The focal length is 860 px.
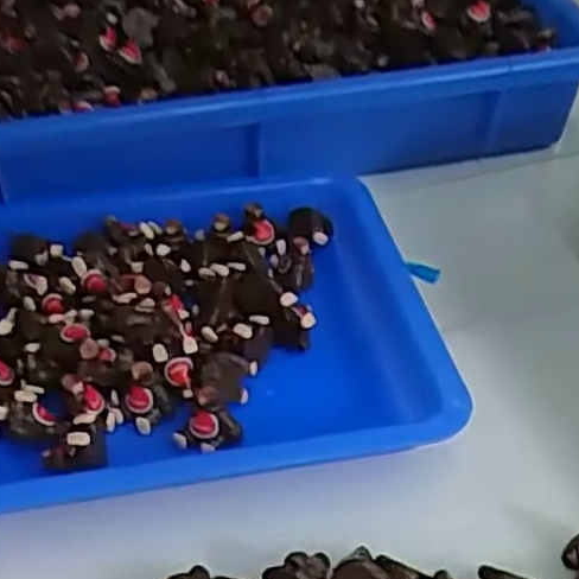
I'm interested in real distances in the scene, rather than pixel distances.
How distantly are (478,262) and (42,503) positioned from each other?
32.4cm

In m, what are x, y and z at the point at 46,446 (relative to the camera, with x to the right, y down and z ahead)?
(-0.089, 0.057, 0.307)

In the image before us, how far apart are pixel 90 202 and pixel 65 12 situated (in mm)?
129

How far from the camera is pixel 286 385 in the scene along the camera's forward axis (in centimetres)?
34.8

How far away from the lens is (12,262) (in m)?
0.360

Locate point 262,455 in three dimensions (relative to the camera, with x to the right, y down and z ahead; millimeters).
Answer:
(-9, 57, 293)

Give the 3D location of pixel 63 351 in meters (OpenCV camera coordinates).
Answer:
(-0.086, 0.024, 0.322)

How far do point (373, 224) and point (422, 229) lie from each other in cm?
8.5

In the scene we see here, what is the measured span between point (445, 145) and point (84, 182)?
0.616ft

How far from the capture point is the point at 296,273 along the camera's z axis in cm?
37.8

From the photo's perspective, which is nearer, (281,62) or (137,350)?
(137,350)

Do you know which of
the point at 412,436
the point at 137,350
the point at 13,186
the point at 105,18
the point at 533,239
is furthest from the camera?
the point at 533,239

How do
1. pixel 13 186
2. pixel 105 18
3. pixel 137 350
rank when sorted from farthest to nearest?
1. pixel 105 18
2. pixel 13 186
3. pixel 137 350

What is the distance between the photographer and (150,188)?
1.281 feet

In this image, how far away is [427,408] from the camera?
12.21 inches

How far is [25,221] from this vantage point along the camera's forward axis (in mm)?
391

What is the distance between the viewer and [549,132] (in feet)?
1.571

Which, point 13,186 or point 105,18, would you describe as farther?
point 105,18

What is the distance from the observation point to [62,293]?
13.65 inches

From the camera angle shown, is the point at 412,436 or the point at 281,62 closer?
the point at 412,436

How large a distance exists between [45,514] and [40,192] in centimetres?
15.6

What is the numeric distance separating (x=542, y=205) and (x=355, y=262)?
15.6cm

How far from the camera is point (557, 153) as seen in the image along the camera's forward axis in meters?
0.487
